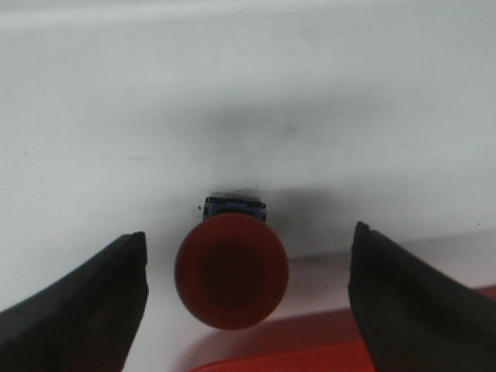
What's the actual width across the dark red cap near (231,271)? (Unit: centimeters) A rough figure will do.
About 4 centimeters, judging by the image.

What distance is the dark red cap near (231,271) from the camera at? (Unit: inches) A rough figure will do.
That's 5 inches.

